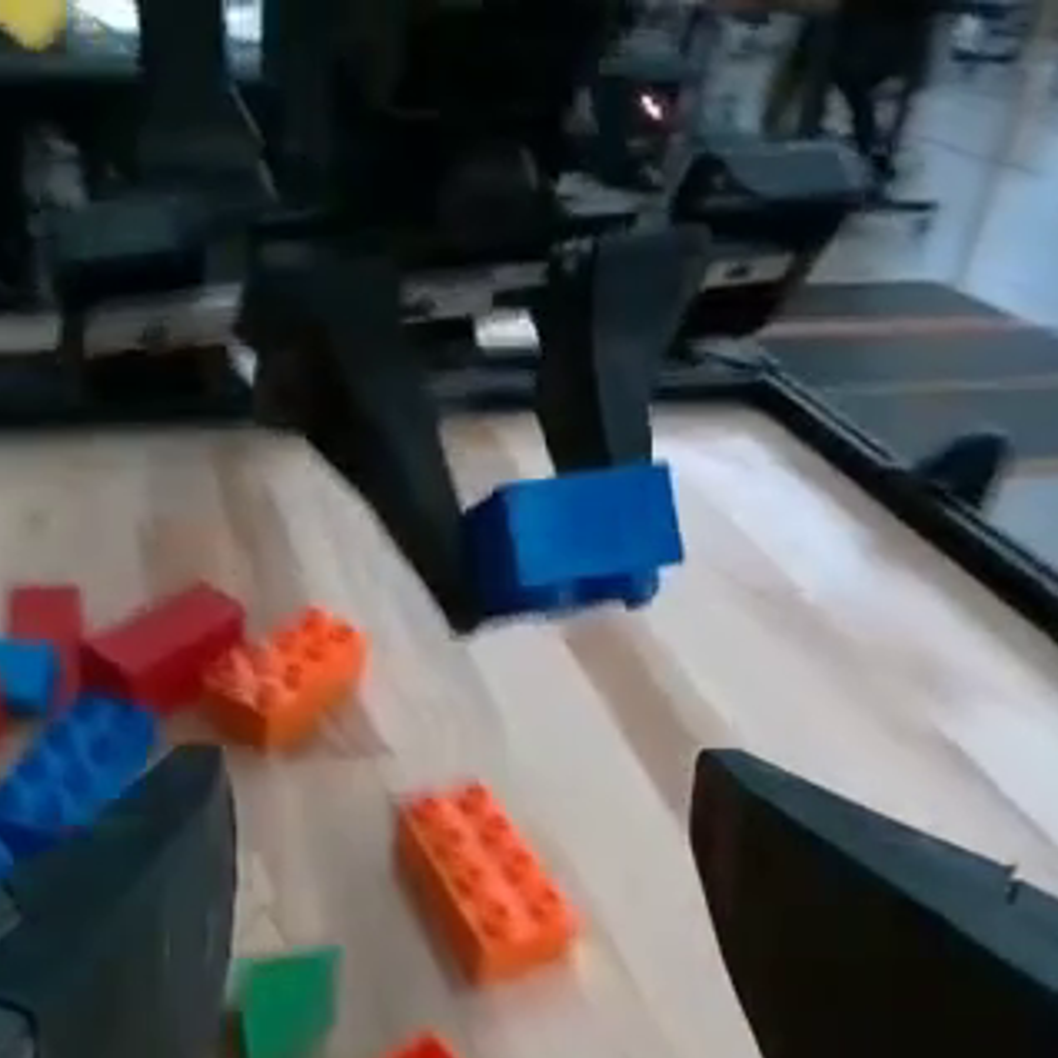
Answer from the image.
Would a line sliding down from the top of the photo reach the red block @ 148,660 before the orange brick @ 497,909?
Yes.
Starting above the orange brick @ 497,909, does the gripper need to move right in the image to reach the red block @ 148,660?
No.
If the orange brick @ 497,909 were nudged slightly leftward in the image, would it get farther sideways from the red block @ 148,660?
No.
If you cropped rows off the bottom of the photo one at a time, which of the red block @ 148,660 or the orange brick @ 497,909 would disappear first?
The orange brick.
